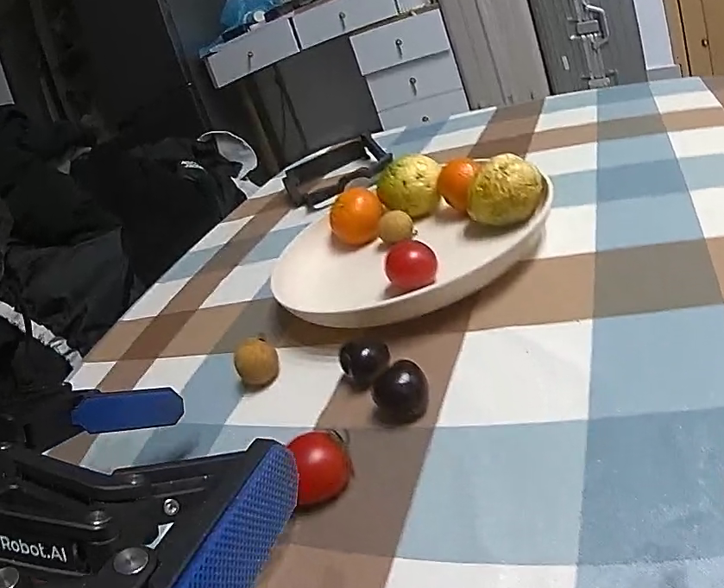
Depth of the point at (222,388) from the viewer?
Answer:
34.1 cm
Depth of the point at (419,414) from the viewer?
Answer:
24.7 cm
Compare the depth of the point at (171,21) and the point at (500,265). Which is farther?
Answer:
the point at (171,21)
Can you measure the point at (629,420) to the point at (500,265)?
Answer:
12.4 cm
